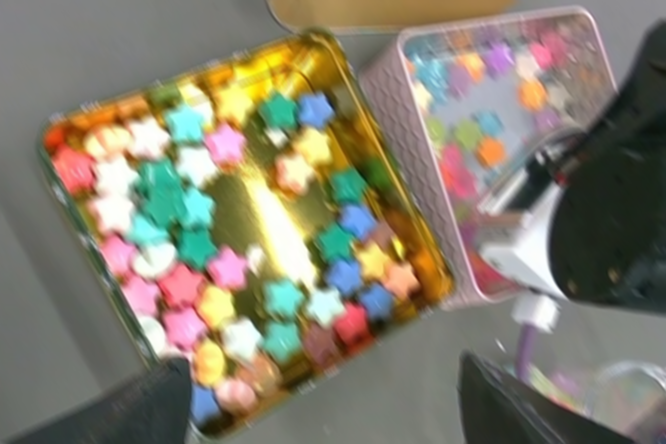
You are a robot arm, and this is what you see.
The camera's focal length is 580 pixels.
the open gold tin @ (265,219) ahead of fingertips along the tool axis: 17.4 centimeters
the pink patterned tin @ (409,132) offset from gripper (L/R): right 5.2 centimeters
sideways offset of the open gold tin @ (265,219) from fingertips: left 3.5 centimeters
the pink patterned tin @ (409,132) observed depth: 35.6 centimeters
